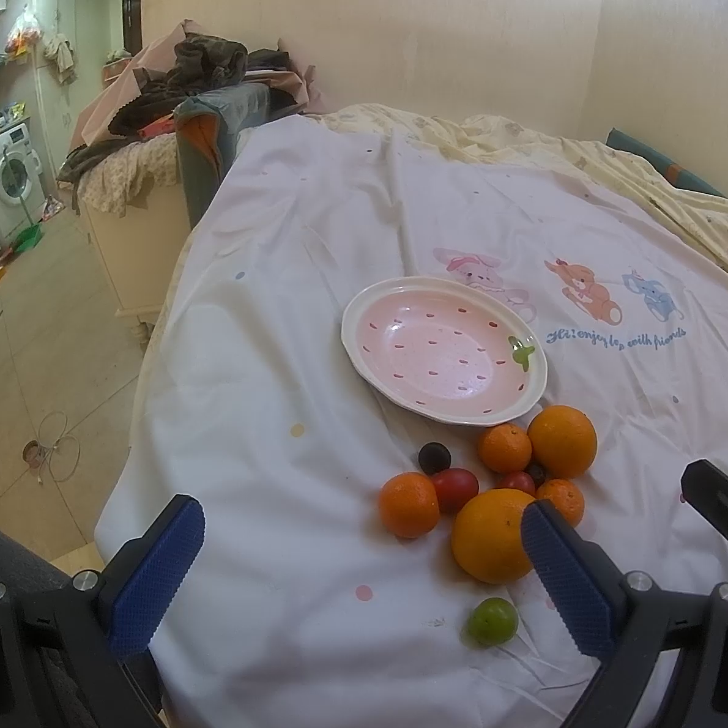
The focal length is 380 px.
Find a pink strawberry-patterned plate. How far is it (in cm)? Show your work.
Position in the image: (438, 346)
Edges: (343, 314), (544, 387)
Span in pixels = sqrt((544 - 343)^2 + (387 - 314)^2) = 214 px
True span: about 19.8 cm
Depth = focal length * true span / span in pixels = 380 * 19.8 / 214 = 35.2 cm
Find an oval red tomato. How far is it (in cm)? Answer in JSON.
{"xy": [456, 487], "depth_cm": 24.8}
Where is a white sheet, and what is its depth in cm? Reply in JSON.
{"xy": [282, 672], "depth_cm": 15.8}
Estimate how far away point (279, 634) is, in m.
0.172
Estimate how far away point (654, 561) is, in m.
0.212
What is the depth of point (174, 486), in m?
0.225
